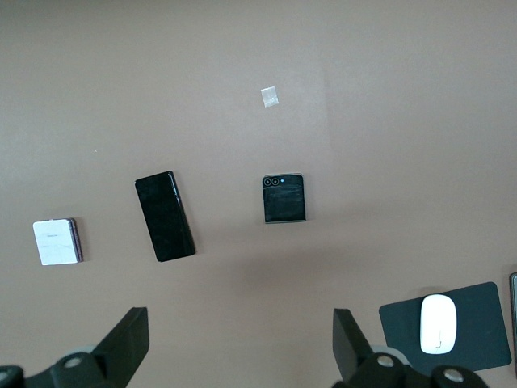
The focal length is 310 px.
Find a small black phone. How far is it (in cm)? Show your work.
Location: (283, 198)
Endpoints: (282, 175), (285, 222)
Span in the image = √((285 - 282)² + (222 - 175)²) = 47 px
True span ≈ 8.4 cm
Depth = focal length · true span / span in the image = 310 · 8.4 / 47 = 55.4 cm
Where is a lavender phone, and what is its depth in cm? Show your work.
Location: (57, 242)
Endpoints: (53, 220), (61, 264)
Span in the image = √((61 - 53)² + (264 - 220)²) = 45 px
True span ≈ 8.7 cm
Depth = focal length · true span / span in the image = 310 · 8.7 / 45 = 59.9 cm
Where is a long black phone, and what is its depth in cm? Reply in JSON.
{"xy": [164, 216], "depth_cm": 56.7}
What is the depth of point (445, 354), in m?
0.565
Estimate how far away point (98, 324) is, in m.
0.616
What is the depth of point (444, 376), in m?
0.095
